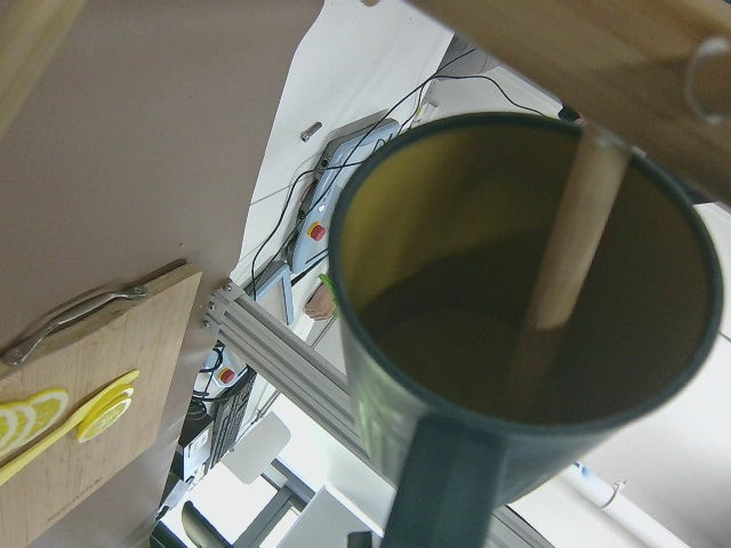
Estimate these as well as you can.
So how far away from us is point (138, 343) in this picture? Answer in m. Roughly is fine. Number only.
0.49

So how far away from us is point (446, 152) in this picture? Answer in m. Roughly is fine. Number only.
0.13

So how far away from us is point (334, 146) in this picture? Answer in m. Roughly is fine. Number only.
0.86

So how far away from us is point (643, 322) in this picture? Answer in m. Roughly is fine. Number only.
0.12

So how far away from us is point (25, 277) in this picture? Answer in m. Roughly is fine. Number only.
0.34

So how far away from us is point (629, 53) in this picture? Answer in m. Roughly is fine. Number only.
0.09

